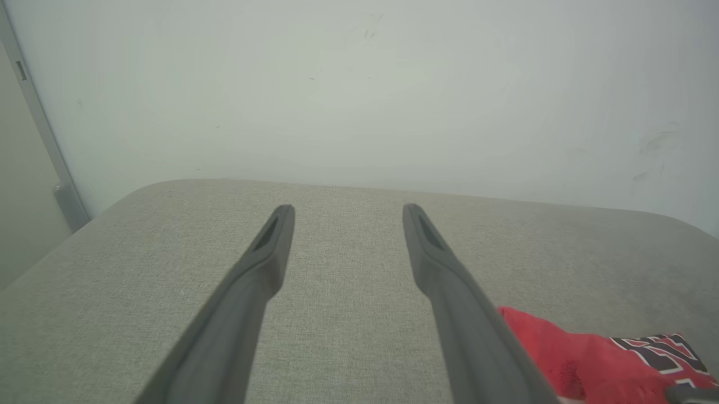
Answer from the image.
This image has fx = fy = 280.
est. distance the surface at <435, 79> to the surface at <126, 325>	60.9 centimetres
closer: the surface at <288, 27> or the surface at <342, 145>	the surface at <288, 27>
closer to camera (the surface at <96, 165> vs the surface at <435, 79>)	the surface at <435, 79>
